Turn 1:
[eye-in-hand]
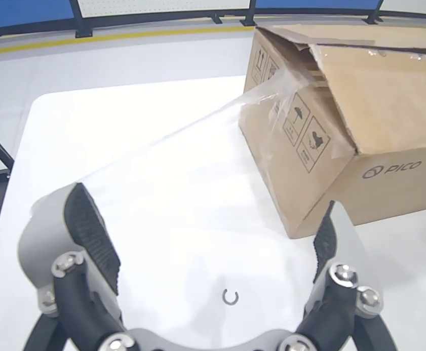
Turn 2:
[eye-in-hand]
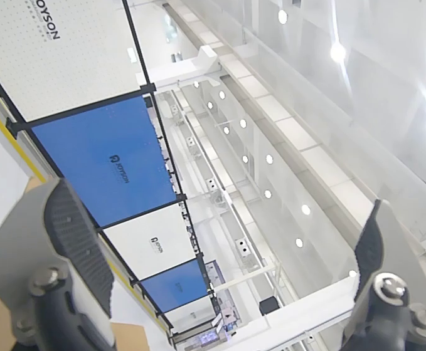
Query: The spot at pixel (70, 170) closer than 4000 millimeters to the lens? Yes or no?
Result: Yes
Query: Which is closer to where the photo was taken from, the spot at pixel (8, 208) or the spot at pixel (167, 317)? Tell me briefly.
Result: The spot at pixel (8, 208).
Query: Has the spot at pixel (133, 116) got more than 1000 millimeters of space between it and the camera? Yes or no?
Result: Yes
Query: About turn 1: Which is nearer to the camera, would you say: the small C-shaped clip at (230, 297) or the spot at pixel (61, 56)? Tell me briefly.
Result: The small C-shaped clip at (230, 297).
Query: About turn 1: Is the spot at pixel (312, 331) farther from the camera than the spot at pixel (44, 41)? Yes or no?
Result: No
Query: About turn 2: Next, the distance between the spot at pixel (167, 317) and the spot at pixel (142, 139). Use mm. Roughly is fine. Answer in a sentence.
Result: It's about 3734 millimeters.
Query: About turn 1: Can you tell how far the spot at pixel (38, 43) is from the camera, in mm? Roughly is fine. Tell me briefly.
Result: About 1866 millimeters from the camera.
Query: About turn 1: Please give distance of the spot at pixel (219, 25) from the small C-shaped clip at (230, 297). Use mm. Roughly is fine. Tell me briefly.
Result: Estimated: 2530 millimeters.
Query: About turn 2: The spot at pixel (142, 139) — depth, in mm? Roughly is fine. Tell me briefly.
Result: 2872 millimeters from the camera.
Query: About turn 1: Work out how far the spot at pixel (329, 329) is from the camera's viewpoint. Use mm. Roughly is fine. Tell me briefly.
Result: Maybe 61 millimeters.
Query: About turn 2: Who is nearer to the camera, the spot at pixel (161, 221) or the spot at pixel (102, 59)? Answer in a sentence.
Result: The spot at pixel (102, 59) is nearer the lens.
